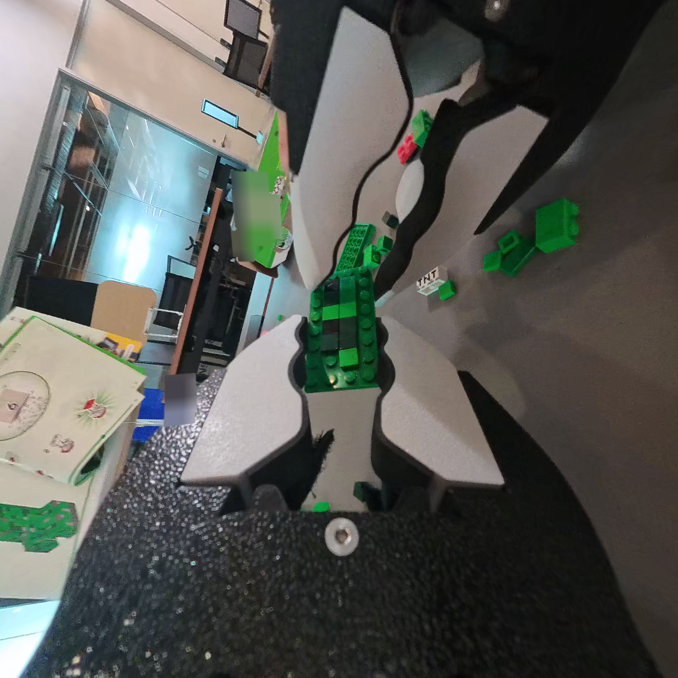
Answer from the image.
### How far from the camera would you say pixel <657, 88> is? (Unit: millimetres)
96

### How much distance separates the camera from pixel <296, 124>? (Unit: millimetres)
83

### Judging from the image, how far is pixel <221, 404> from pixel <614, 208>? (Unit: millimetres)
145

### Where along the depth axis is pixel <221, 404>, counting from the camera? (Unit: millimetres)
80

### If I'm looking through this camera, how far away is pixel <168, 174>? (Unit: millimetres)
3342

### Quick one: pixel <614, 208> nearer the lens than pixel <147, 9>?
yes

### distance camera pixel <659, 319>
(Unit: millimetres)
84

